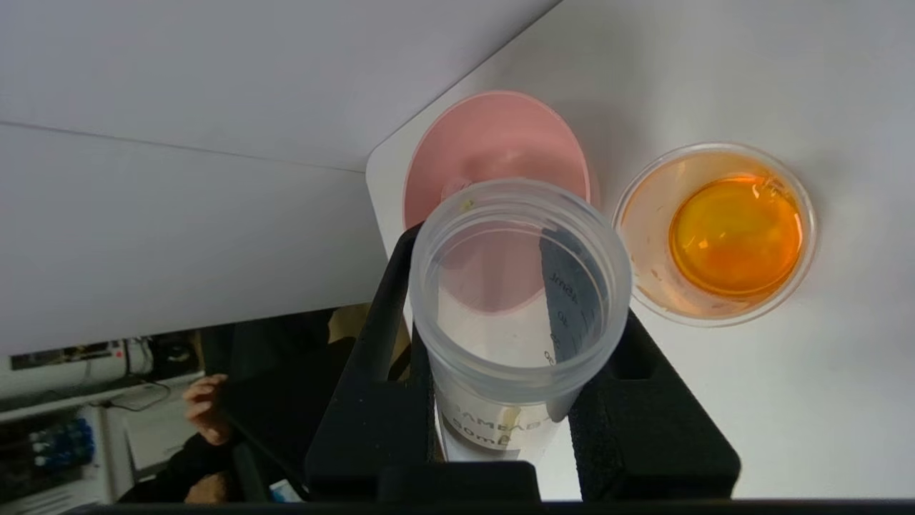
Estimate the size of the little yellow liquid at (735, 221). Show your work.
Actual span ≈ 7.3 cm
Edge pixels: (735, 177), (735, 296)
Apparent span = 296 − 177 = 119 px
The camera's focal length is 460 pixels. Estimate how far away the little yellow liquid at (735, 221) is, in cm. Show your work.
Depth = focal length × actual span ÷ apparent span = 460 × 7.3 ÷ 119 = 28.2 cm
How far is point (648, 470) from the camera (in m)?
0.064
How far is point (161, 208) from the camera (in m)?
0.429
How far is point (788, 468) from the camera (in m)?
0.271
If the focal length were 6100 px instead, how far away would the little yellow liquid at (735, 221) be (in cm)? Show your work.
Depth = focal length × actual span ÷ apparent span = 6100 × 7.3 ÷ 119 = 374.2 cm
